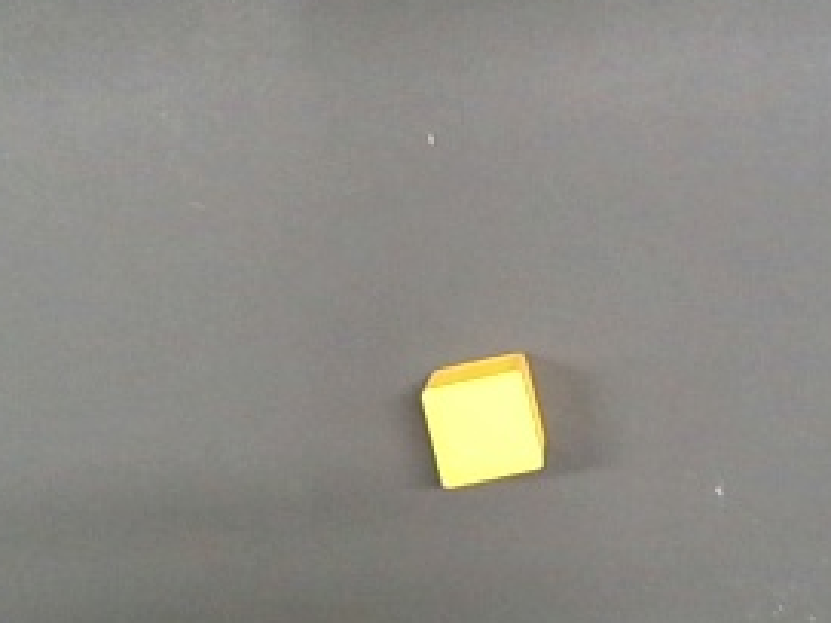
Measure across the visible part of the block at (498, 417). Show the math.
Physical size ~ 5.7 cm
Edge pixels: (425, 433), (542, 409)
Size in pixels = sqrt((542 - 425)**2 + (433 - 409)**2) = 119 px
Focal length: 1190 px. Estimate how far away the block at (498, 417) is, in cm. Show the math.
Distance from the camera = focal length * physical size / size in pixels = 1190 * 5.7 / 119 = 57.0 cm
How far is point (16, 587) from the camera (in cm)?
64.6
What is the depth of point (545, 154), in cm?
60.2
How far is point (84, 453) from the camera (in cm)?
63.4
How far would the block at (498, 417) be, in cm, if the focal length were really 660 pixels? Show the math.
Distance from the camera = focal length * physical size / size in pixels = 660 * 5.7 / 119 = 31.6 cm
